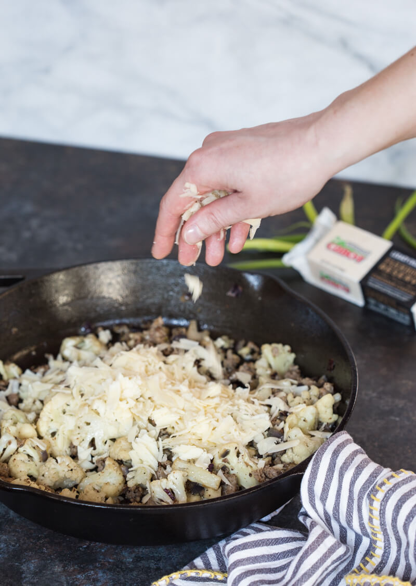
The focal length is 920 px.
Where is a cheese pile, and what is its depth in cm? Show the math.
Location: (148, 407)
Edges: (43, 407), (266, 407)
Span in pixels = 266 - 43 = 223 px
Physical span ≈ 17.0 cm
Distance from the camera = focal length · physical span / span in pixels = 920 · 17.0 / 223 = 70.1 cm
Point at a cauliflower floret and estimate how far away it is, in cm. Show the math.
Location: (55, 423)
Edges: (55, 455), (56, 393)
Span in pixels = √((56 - 55)² + (455 - 393)²) = 62 px
Physical span ≈ 4.8 cm
Distance from the camera = focal length · physical span / span in pixels = 920 · 4.8 / 62 = 71.2 cm
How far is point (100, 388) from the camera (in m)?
0.715
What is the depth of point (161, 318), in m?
0.856
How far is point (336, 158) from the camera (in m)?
0.632
